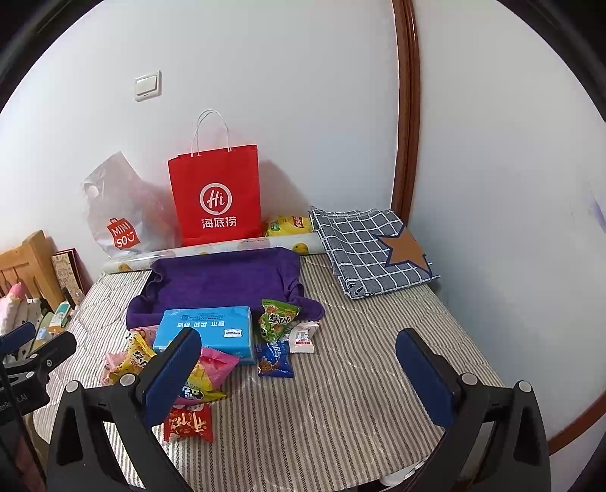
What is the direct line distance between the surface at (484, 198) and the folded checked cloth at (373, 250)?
0.315 metres.
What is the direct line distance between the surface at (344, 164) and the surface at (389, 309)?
0.463 metres.
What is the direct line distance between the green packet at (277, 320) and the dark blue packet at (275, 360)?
0.065 metres.
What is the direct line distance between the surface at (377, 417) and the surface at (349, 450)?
0.063 metres.
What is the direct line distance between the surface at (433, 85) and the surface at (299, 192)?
0.554 metres.
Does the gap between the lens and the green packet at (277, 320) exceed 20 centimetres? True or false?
True.
